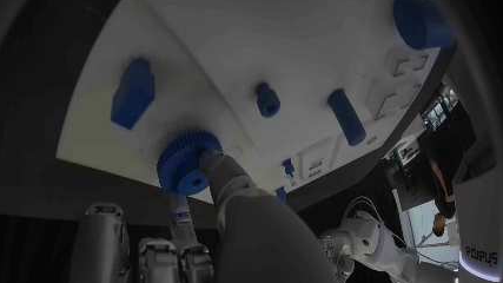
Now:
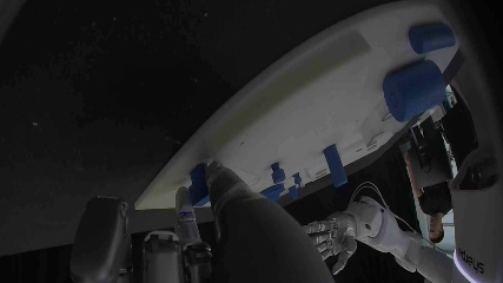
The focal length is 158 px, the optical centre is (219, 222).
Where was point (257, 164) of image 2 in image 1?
[231, 71]
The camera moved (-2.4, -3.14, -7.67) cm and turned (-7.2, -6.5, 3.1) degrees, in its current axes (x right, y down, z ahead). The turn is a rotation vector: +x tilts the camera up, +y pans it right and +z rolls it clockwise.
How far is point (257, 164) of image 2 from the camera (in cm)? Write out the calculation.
Match in image 1: (231, 71)
Lens distortion: too large to triangulate
Depth by eye ≈ 13.7 cm
